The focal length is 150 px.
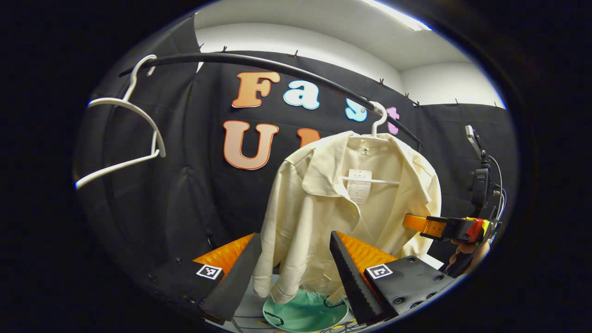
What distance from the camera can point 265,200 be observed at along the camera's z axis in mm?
914

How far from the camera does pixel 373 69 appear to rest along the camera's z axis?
1.09 metres

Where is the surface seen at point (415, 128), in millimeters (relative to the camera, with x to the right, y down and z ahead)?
(1256, -469, 1114)

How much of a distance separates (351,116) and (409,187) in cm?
86.1

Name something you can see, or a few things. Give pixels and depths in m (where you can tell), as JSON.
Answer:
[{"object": "green laundry hamper", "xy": [305, 312]}, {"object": "paper tag", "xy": [360, 186], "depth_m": 0.300}, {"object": "cream shirt", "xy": [323, 199], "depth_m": 0.282}, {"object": "empty white hanger", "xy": [122, 138]}, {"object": "black rail", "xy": [259, 62], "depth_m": 0.154}]

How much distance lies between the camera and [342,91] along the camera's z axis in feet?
0.74

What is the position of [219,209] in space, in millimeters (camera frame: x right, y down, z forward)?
(-539, 332, 917)

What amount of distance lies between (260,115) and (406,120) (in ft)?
4.44

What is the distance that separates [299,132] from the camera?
0.87 meters

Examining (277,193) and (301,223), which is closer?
(301,223)

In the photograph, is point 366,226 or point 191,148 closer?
point 366,226

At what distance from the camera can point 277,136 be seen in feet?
2.80

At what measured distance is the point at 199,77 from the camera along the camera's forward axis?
2.138ft

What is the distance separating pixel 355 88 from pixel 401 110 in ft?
1.91

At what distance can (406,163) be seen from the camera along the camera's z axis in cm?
23.2

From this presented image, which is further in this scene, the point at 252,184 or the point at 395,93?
the point at 395,93

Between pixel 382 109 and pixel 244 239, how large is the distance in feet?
1.18

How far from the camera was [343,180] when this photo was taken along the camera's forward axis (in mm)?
306
